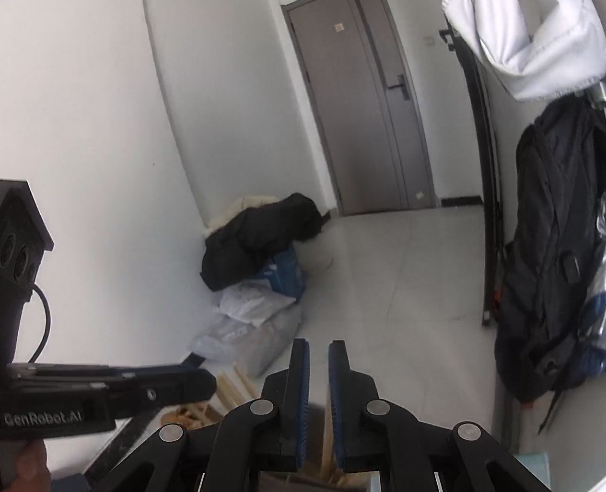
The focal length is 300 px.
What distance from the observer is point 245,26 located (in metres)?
1.635

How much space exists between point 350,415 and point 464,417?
0.800 metres

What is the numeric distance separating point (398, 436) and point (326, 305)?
1.318 m

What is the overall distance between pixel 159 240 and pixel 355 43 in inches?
78.99

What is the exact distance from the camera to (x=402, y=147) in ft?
7.030

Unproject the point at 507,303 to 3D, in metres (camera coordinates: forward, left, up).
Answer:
(0.325, -0.277, -0.072)

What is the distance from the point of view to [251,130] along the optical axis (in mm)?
1691

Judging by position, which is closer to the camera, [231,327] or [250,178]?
[231,327]

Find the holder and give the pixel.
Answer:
(310, 488)

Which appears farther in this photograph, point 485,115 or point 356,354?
point 356,354

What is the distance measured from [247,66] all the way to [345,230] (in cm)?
139.4

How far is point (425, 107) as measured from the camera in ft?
6.281

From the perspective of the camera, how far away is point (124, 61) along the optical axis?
0.883m

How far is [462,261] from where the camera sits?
1.356 meters

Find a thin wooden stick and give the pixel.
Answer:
(326, 442)

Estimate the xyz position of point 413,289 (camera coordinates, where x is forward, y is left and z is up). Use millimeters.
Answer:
(1272, -505, -192)

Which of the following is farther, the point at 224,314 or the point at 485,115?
the point at 224,314

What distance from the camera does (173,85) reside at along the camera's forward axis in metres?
1.149

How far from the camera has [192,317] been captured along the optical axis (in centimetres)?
117.8
